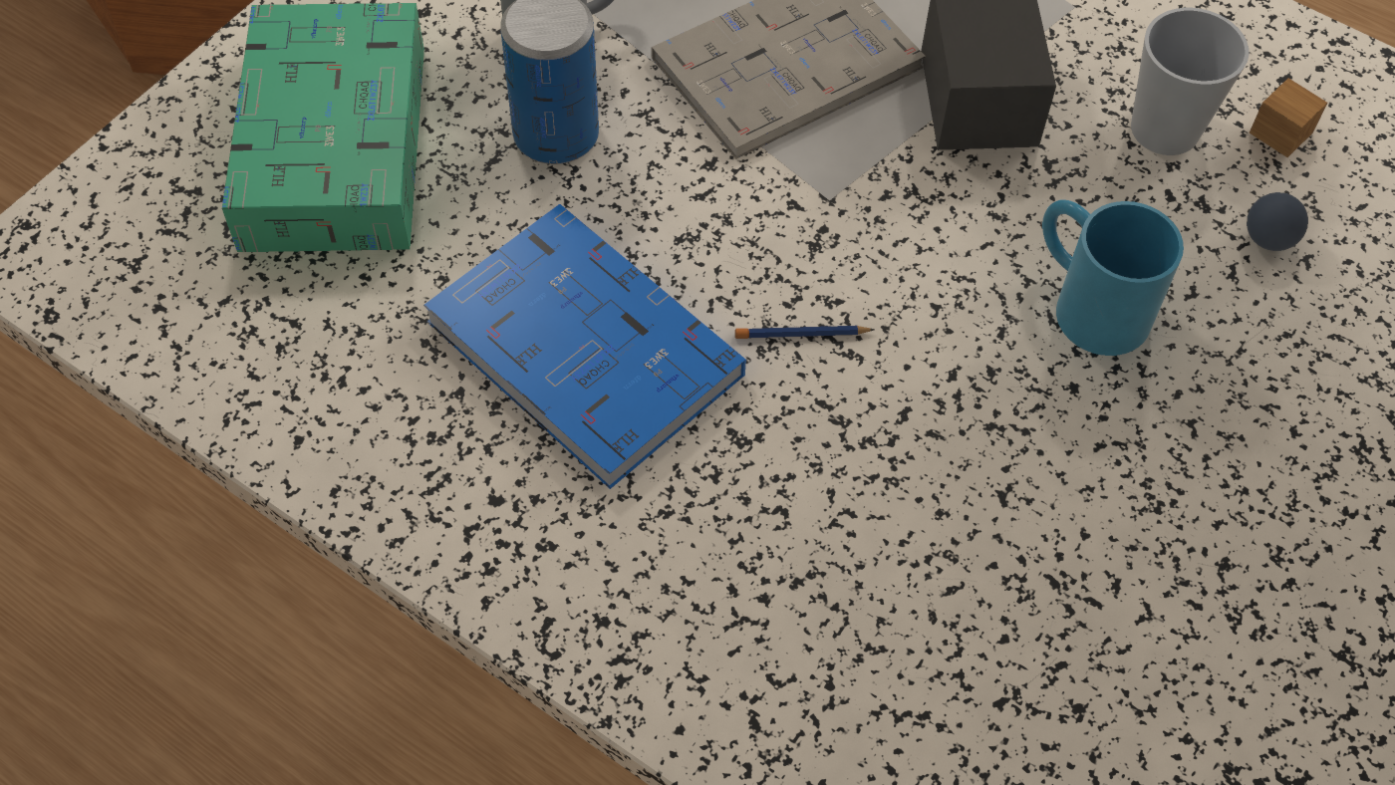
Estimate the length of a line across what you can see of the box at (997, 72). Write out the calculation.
Physical span ~ 10.1 cm
Edges: (924, 75), (1052, 71)
Apparent span = sqrt((1052 - 924)**2 + (75 - 71)**2) = 128 px
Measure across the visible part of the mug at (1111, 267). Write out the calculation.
Physical span ~ 10.7 cm
Edges: (1109, 355), (1113, 202)
Apparent span = sqrt((1113 - 1109)**2 + (355 - 202)**2) = 153 px
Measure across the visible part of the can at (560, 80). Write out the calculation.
Physical span ~ 6.4 cm
Edges: (507, 83), (595, 79)
Apparent span = sqrt((595 - 507)**2 + (83 - 79)**2) = 88 px
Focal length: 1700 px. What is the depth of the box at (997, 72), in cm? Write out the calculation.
Depth = focal length * physical span / apparent span = 1700 * 10.1 / 128 = 134.1 cm
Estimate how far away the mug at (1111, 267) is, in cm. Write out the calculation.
Depth = focal length * physical span / apparent span = 1700 * 10.7 / 153 = 118.9 cm
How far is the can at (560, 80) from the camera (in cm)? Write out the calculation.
Depth = focal length * physical span / apparent span = 1700 * 6.4 / 88 = 123.6 cm
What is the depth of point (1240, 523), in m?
1.136
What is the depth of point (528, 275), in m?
1.209
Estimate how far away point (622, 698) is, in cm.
106.4
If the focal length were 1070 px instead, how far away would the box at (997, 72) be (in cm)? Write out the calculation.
Depth = focal length * physical span / apparent span = 1070 * 10.1 / 128 = 84.4 cm
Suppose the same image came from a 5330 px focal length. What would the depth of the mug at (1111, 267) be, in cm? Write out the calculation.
Depth = focal length * physical span / apparent span = 5330 * 10.7 / 153 = 372.8 cm
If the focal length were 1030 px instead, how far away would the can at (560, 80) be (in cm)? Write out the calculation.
Depth = focal length * physical span / apparent span = 1030 * 6.4 / 88 = 74.9 cm
